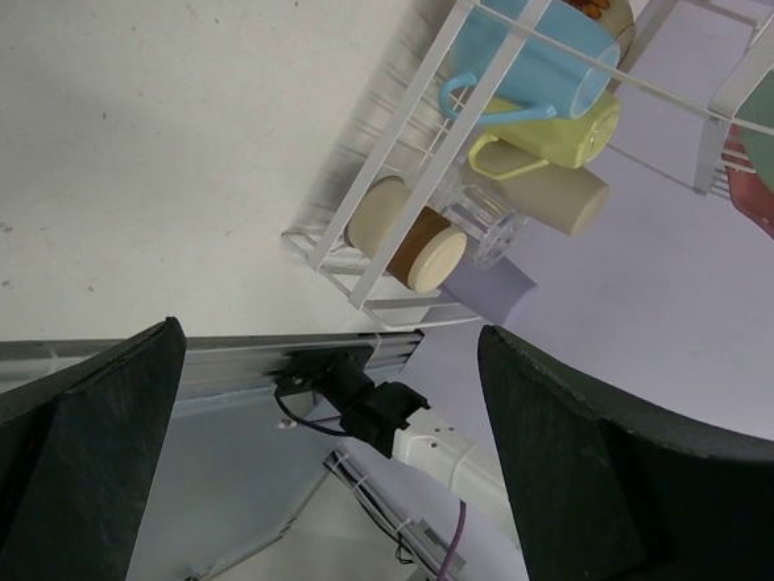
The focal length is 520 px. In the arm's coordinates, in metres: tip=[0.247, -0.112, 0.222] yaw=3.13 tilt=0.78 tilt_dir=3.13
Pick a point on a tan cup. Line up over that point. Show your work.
Tan cup: pixel (565, 198)
Where the gripper would land: (28, 61)
Gap right in the image: about 0.352 m
Gap up in the image: about -0.212 m
Image right, in the arm's axes = (cos(yaw), sin(yaw)) = (cos(3.13), sin(3.13)) = (-1.000, 0.012)
Image up, in the arm's axes = (-sin(yaw), cos(yaw)) = (-0.012, -1.000)
Move = gap right * image right + gap up * image up = 0.352 * (-1.000, 0.012) + (-0.212) * (-0.012, -1.000) = (-0.349, 0.216) m
Goal = tip + move = (0.247, -0.112) + (-0.349, 0.216) = (-0.102, 0.104) m
Distance to move = sqrt((-0.349)^2 + 0.216^2) = 0.410 m
Lined up to begin with (within 0.02 m)? 0.410 >= 0.02, so no
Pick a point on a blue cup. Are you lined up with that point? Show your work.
Blue cup: pixel (546, 82)
Where the gripper would land: (28, 61)
Gap right in the image: about 0.286 m
Gap up in the image: about -0.073 m
Image right, in the arm's axes = (cos(yaw), sin(yaw)) = (cos(3.13), sin(3.13)) = (-1.000, 0.012)
Image up, in the arm's axes = (-sin(yaw), cos(yaw)) = (-0.012, -1.000)
Move = gap right * image right + gap up * image up = 0.286 * (-1.000, 0.012) + (-0.073) * (-0.012, -1.000) = (-0.285, 0.076) m
Goal = tip + move = (0.247, -0.112) + (-0.285, 0.076) = (-0.038, -0.036) m
Distance to move = sqrt((-0.285)^2 + 0.076^2) = 0.295 m
Lined up (within 0.02 m)? 0.295 >= 0.02, so no
